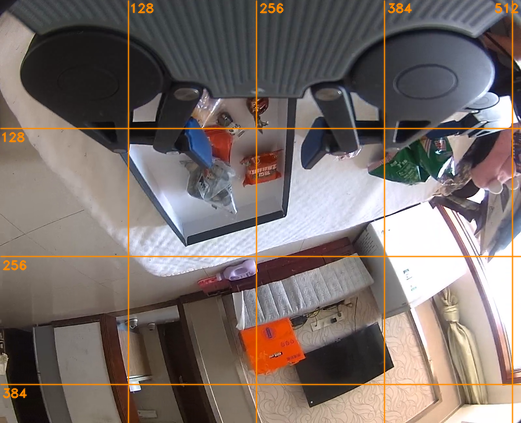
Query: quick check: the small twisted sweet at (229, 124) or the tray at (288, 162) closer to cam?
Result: the small twisted sweet
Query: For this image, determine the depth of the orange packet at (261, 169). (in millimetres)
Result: ~291 millimeters
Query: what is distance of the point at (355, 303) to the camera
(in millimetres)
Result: ~2090 millimeters
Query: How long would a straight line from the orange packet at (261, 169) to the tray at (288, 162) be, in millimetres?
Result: ~33 millimeters
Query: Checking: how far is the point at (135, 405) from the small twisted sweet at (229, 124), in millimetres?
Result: ~2745 millimeters
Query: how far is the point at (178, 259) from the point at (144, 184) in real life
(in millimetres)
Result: ~274 millimeters
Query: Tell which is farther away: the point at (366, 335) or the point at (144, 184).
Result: the point at (366, 335)
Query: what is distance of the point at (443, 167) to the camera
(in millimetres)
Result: ~264 millimeters
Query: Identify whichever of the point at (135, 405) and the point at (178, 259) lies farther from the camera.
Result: the point at (135, 405)
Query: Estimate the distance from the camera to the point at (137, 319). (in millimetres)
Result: ~2472 millimeters
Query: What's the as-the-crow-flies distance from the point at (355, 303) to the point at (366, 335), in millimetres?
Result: ~334 millimeters
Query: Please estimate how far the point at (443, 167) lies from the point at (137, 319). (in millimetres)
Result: ~3029 millimeters
